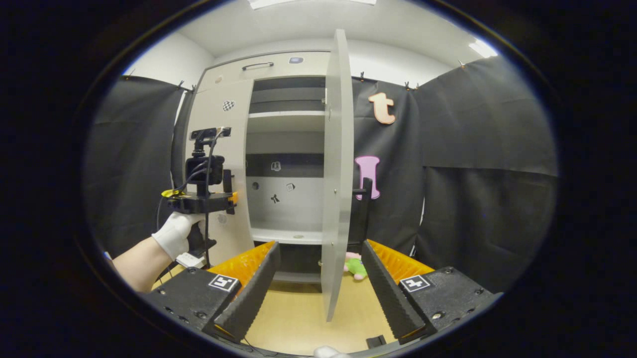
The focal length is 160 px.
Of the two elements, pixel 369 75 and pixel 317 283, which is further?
pixel 369 75

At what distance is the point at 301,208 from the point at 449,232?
0.97 metres

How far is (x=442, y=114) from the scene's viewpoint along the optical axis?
72.3cm

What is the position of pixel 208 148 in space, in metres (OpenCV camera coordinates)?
(-0.351, -0.122, 0.406)

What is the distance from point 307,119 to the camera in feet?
1.55

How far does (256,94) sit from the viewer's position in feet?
1.77

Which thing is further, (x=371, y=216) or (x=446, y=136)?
(x=371, y=216)

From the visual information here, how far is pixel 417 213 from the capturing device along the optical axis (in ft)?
3.40

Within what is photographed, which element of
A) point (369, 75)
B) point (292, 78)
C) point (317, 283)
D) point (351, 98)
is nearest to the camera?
point (351, 98)

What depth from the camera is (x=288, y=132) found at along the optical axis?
28.23 inches

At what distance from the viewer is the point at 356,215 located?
1048 mm

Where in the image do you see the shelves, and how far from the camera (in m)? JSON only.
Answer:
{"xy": [286, 233], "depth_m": 0.584}

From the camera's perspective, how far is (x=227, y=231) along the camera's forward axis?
0.46m

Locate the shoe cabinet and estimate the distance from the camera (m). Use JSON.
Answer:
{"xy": [271, 67], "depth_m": 0.391}

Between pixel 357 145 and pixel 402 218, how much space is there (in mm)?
694

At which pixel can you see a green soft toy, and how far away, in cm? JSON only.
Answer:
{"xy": [355, 266], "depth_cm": 76.4}

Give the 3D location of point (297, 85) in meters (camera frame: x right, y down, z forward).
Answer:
(-0.079, -0.407, 0.479)

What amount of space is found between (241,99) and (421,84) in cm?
145.2

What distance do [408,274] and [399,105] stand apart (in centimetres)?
126.6

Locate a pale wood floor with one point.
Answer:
(298, 318)

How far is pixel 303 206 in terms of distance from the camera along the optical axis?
2.691 feet
